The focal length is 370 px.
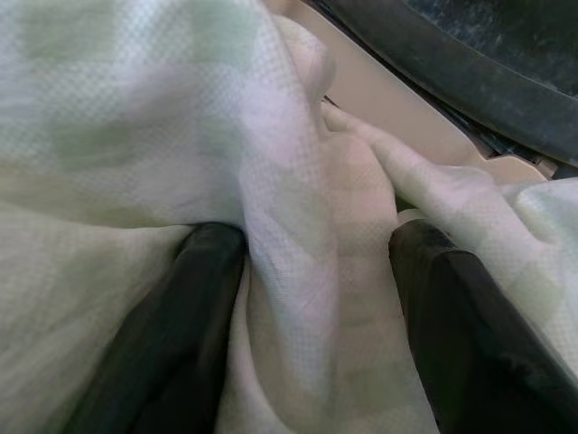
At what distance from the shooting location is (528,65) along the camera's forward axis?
282 millimetres

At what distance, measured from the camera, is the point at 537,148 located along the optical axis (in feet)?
0.954

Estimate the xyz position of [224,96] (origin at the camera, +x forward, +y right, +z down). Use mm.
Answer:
(69, -12, -22)

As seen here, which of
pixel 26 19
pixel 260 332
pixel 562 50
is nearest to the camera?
pixel 26 19

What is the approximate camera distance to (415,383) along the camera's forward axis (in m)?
0.083

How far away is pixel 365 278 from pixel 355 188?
2.4 centimetres

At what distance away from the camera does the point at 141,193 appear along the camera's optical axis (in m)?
0.078

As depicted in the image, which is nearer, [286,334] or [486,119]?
[286,334]

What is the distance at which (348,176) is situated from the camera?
0.331 feet

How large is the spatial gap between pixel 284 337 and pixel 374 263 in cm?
3.4

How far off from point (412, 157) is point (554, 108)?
0.780 ft

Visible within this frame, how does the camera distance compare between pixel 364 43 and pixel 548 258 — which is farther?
pixel 364 43

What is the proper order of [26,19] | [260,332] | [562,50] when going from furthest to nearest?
1. [562,50]
2. [260,332]
3. [26,19]

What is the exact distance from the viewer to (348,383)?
83mm

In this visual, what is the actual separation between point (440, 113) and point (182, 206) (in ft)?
1.021

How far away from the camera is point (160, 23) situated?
2.41 inches

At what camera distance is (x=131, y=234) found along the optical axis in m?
0.072

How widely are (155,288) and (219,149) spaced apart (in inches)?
1.21

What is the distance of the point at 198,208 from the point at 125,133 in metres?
0.023

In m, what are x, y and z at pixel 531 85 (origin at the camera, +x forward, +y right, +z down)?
(0.281, 0.189, -0.099)

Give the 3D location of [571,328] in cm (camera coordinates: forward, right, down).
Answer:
(7.7, 6.0, 2.5)

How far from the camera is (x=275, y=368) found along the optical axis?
2.86 inches

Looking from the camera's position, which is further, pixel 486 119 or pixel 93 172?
pixel 486 119
